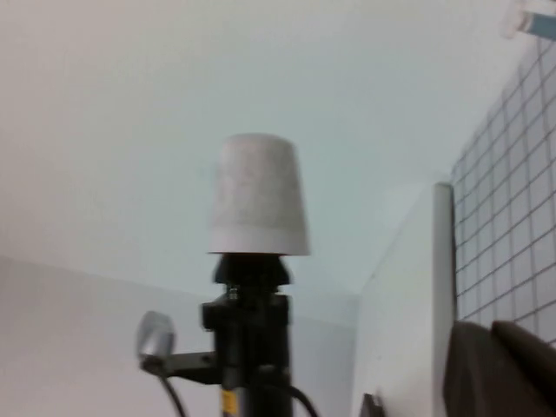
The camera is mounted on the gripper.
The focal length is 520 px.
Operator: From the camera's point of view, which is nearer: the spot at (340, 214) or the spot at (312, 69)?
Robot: spot at (312, 69)
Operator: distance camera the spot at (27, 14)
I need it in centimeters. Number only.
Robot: 69.9
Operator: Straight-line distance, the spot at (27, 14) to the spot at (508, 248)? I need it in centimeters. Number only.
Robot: 67.1
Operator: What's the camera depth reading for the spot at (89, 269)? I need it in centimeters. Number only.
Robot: 148.1
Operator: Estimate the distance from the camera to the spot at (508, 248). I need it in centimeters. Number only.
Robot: 59.4
